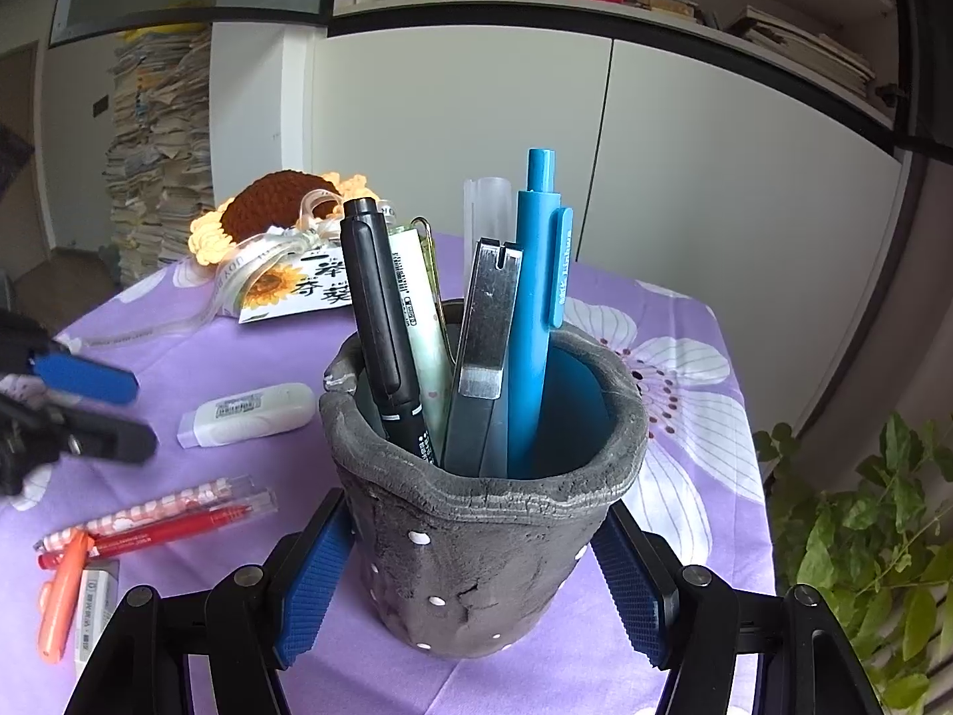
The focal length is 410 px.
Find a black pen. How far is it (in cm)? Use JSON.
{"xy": [364, 236], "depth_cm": 7.8}
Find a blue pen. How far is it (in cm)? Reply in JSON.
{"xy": [545, 224], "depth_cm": 8.6}
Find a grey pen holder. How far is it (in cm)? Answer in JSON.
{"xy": [464, 560], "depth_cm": 7.4}
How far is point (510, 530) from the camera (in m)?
0.068
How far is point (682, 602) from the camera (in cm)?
6.7
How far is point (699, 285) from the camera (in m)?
0.573
